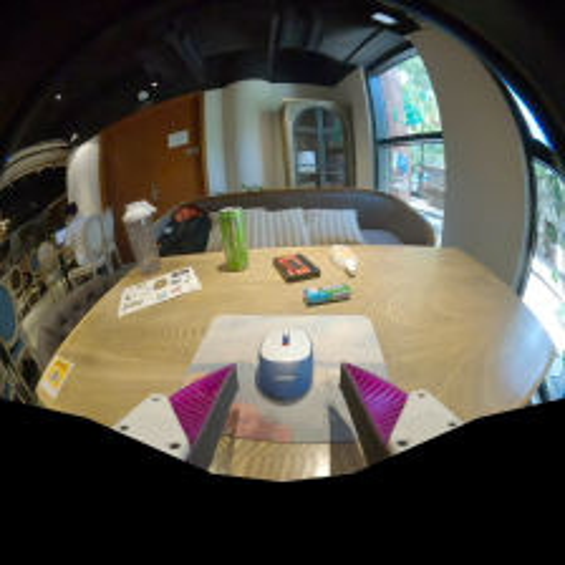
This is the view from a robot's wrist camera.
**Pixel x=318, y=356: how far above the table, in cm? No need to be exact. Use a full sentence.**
Pixel x=318, y=356 is 0 cm above the table.

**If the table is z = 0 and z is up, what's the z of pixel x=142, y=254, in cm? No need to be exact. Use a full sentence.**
Measured up from the table, pixel x=142, y=254 is at 6 cm.

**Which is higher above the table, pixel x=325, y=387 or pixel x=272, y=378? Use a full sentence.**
The one that's higher is pixel x=272, y=378.

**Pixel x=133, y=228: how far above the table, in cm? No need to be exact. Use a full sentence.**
Measured up from the table, pixel x=133, y=228 is at 15 cm.

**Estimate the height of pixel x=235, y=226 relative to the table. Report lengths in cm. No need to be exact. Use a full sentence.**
Pixel x=235, y=226 is 11 cm above the table.

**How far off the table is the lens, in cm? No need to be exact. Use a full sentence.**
The camera is 22 cm above the table.

